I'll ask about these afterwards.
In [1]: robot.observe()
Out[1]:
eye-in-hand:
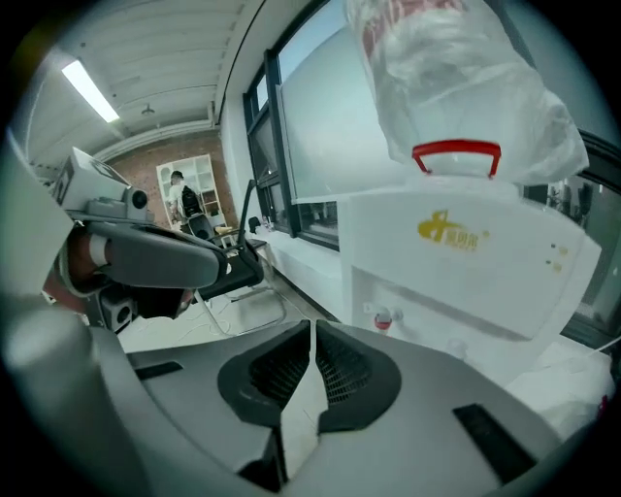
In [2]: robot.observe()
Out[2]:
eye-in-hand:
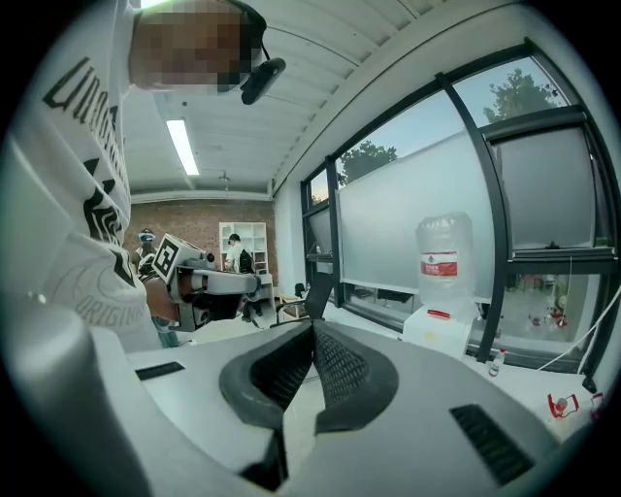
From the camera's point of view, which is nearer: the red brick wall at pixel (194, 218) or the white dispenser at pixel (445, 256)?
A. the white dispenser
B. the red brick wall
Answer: A. the white dispenser
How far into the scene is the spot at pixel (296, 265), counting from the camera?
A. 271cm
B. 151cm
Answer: A. 271cm
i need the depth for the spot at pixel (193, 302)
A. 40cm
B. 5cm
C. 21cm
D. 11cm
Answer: C. 21cm
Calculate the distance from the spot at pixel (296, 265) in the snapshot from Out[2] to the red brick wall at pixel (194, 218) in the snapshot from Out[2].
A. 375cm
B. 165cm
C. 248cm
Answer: C. 248cm
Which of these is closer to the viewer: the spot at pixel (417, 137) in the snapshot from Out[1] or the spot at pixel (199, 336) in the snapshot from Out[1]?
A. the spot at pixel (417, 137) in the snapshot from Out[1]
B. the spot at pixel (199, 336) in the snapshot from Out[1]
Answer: A. the spot at pixel (417, 137) in the snapshot from Out[1]
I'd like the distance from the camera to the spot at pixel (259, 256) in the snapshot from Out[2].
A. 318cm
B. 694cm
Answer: A. 318cm
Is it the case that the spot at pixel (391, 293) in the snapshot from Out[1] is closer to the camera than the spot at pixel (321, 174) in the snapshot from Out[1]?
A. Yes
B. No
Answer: A. Yes
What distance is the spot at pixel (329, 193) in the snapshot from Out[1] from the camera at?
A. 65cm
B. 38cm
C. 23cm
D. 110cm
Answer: D. 110cm
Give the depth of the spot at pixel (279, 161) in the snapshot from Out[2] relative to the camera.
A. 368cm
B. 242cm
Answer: B. 242cm
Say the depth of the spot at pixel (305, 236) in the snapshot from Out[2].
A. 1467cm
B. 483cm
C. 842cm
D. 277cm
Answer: D. 277cm
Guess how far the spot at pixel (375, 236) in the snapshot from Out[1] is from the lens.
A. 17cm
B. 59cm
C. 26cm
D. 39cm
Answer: A. 17cm
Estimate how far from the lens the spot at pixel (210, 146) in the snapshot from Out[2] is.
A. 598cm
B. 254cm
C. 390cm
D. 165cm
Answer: D. 165cm
